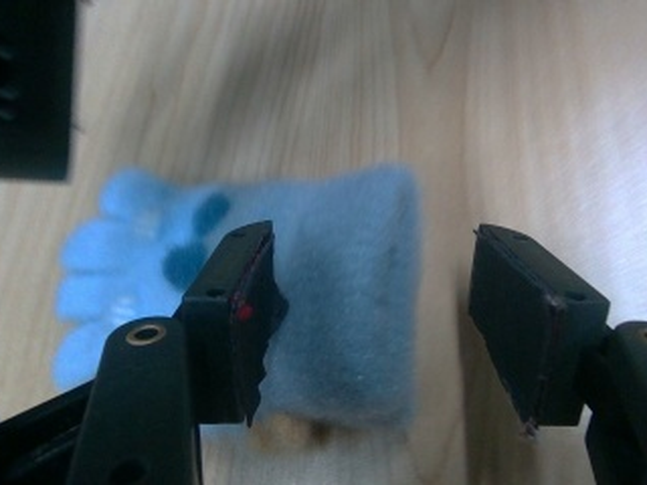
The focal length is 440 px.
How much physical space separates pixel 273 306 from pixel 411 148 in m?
0.073

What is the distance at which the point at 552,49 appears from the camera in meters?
0.135

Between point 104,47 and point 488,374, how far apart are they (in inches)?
9.89

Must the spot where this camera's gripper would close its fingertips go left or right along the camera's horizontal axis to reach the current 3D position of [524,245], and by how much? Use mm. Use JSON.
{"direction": "right", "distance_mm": 27}

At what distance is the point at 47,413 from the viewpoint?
0.201 feet

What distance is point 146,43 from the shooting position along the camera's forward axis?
0.226 meters

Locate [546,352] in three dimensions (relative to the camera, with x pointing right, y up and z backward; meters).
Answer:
(0.036, -0.018, -0.069)

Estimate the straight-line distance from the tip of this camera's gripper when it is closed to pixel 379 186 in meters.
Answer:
0.030

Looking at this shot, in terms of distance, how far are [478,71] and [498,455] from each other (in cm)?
11.4

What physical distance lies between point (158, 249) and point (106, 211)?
0.139 feet

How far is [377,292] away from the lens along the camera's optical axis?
101 millimetres

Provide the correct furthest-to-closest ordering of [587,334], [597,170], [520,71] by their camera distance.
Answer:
[520,71] → [597,170] → [587,334]

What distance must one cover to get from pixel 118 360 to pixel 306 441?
0.231 feet

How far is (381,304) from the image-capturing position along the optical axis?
10.0cm

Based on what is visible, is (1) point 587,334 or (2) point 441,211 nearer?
(1) point 587,334

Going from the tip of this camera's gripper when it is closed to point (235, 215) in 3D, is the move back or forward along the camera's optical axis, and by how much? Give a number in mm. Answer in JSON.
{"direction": "forward", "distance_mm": 31}

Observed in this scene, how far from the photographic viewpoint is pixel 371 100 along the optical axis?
15.5cm

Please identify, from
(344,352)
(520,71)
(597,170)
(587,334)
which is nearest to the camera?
(587,334)

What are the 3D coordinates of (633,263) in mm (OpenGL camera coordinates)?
(75, -5, -104)

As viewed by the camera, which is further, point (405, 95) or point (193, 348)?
point (405, 95)

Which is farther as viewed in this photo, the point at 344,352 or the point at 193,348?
the point at 344,352

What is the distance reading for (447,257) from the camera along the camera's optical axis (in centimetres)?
12.3

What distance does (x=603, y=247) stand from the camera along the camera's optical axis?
0.108m

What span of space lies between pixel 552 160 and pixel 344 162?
0.209 ft

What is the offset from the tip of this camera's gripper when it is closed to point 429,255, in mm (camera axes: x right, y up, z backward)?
(17, 4, -9)

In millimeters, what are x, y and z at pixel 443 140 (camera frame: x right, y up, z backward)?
(38, 32, -137)

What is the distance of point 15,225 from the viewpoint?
0.209 meters
